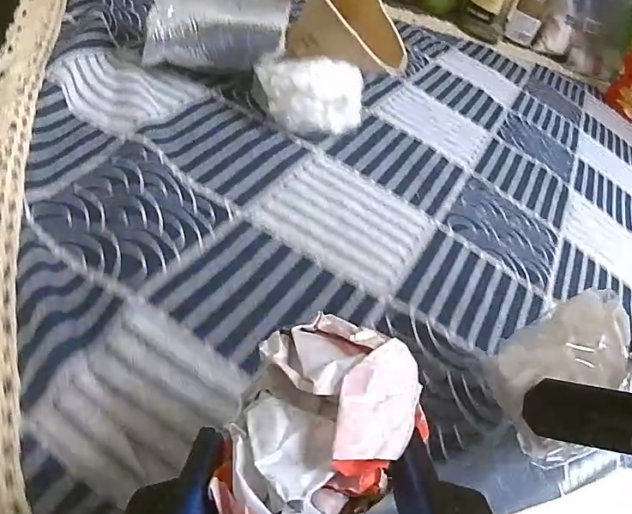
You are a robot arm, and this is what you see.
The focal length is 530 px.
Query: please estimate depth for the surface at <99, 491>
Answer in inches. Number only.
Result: 5.6
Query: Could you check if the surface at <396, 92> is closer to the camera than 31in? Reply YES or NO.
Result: YES
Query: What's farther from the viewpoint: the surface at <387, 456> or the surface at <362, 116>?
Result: surface at <362, 116>
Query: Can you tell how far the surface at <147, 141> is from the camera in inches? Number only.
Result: 10.0
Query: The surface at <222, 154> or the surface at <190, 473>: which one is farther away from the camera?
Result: surface at <222, 154>
